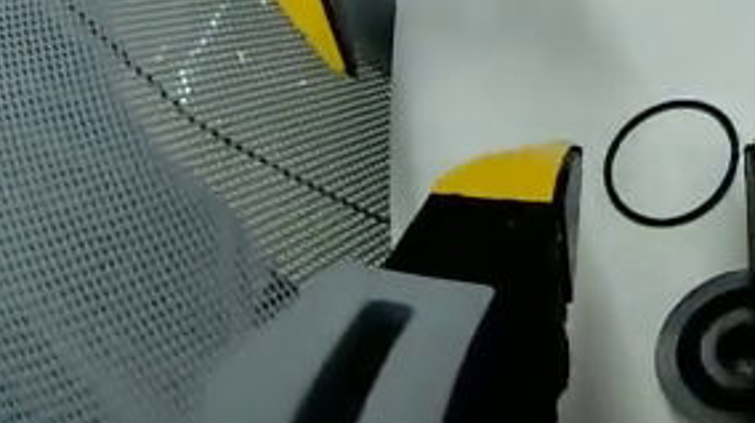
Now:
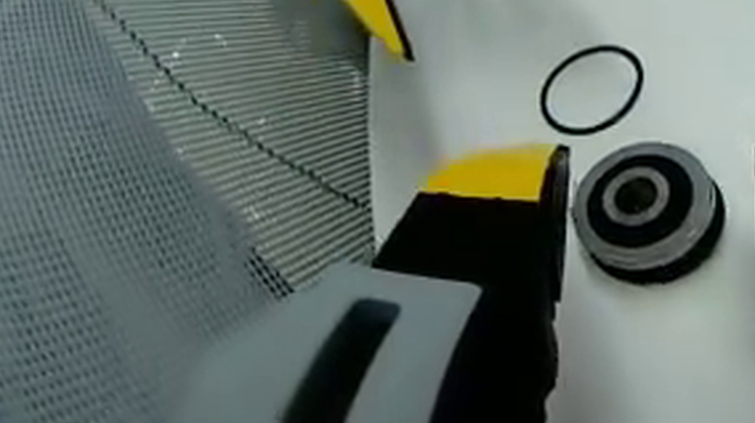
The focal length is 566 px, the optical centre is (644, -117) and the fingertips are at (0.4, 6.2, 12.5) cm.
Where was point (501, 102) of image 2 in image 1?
[533, 106]
